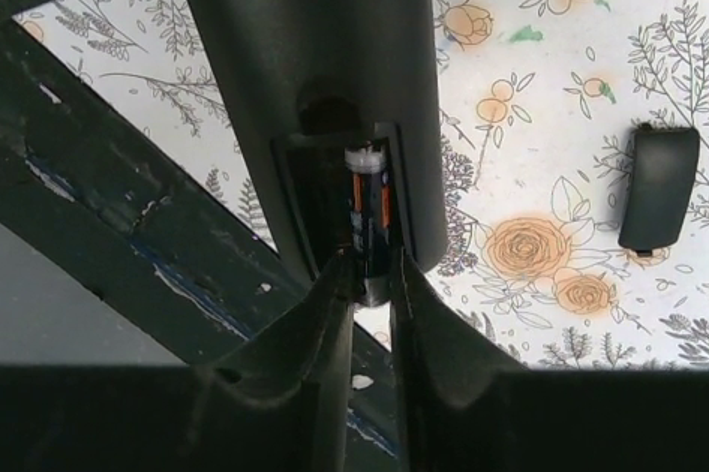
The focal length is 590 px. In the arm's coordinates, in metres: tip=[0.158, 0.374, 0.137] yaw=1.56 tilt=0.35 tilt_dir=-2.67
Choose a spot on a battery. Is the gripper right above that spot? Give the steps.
Battery: pixel (369, 198)
Where the gripper would land: (372, 265)
Offset right in the picture ≈ 0.000 m
Offset up in the picture ≈ 0.023 m
Picture right, in the arm's axes = (cos(yaw), sin(yaw)) = (cos(1.56), sin(1.56)) = (0.011, 1.000)
Picture up, in the arm's axes = (-sin(yaw), cos(yaw)) = (-1.000, 0.011)
Move = offset right × picture right + offset up × picture up = 0.000 × (0.011, 1.000) + 0.023 × (-1.000, 0.011) = (-0.023, 0.000) m
Goal = tip + move = (0.158, 0.374) + (-0.023, 0.000) = (0.135, 0.374) m
Distance to move = √((-0.023)² + 0.000²) = 0.023 m
Lined up (within 0.02 m)? 0.023 ≥ 0.02, so no
